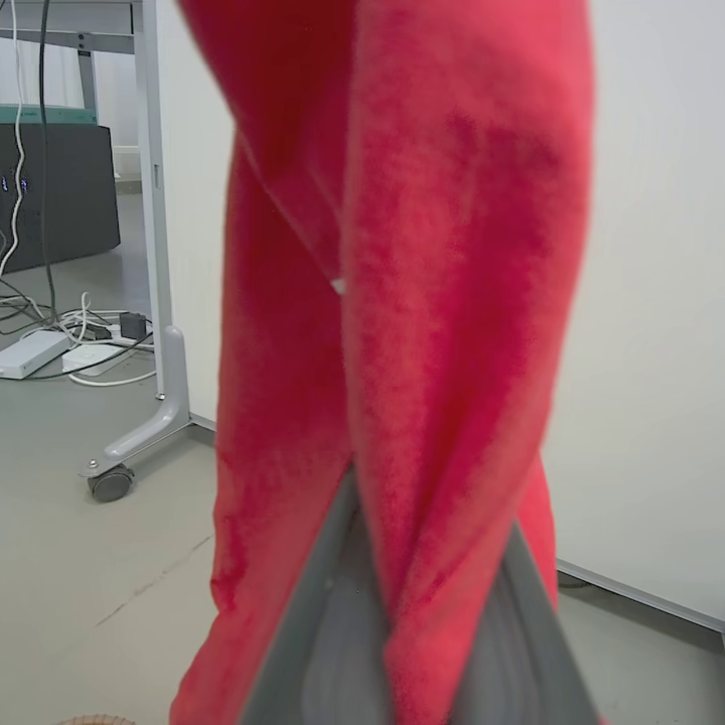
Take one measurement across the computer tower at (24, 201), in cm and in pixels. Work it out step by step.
True size ≈ 46.1 cm
Edges: (23, 123), (25, 268)
Apparent size = √((25 − 23)² + (268 − 123)²) = 145 px
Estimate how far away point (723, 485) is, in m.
0.585
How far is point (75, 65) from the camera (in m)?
1.718
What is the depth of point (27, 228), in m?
1.593
